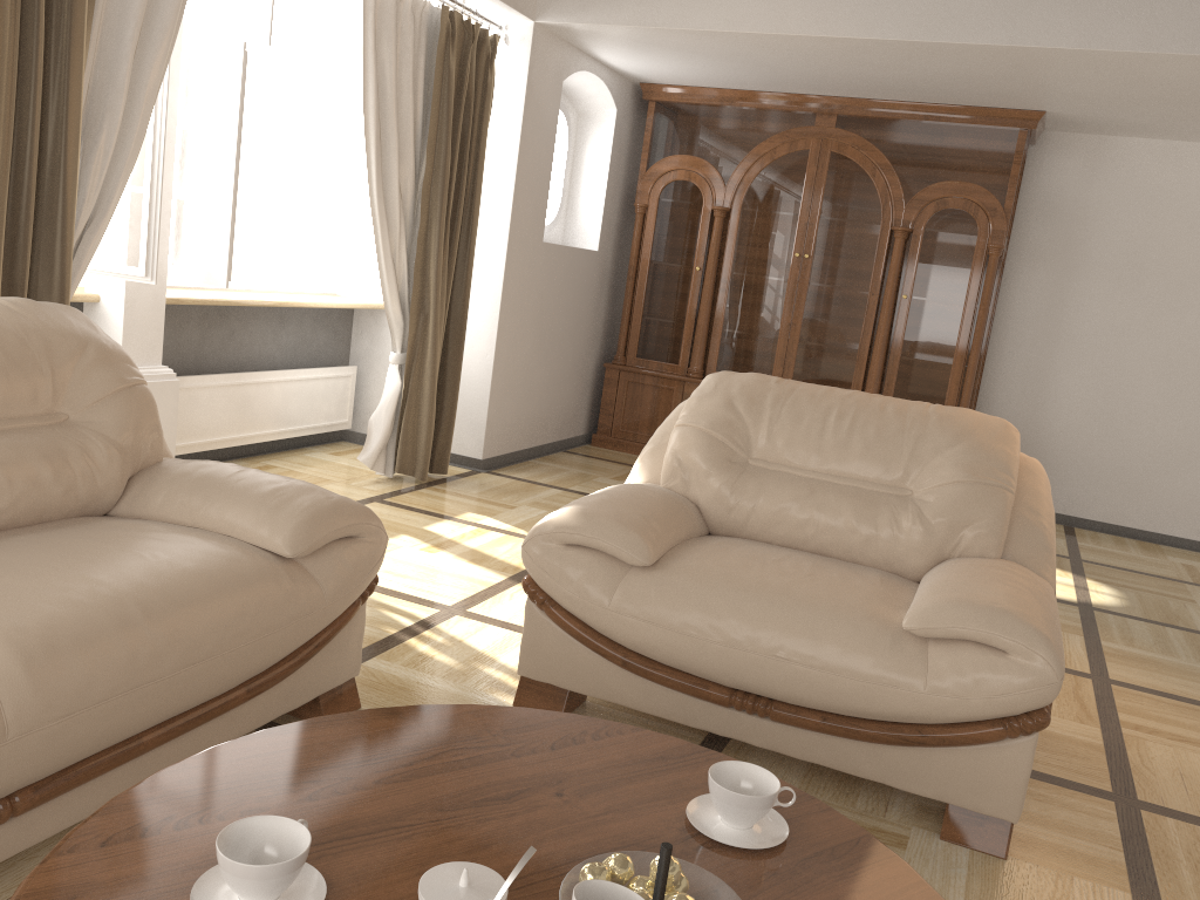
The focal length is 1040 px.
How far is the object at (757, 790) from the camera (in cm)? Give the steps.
Opposite edges: (709, 793), (794, 793)
Actual span ≈ 12.4 cm
Apparent span = 794 - 709 = 85 px
Depth = focal length · actual span / apparent span = 1040 · 12.4 / 85 = 151.7 cm
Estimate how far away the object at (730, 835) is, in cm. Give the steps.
Opposite edges: (686, 811), (788, 835)
Actual span ≈ 15.3 cm
Apparent span = √((788 - 686)² + (835 - 811)²) = 105 px
Depth = focal length · actual span / apparent span = 1040 · 15.3 / 105 = 151.5 cm
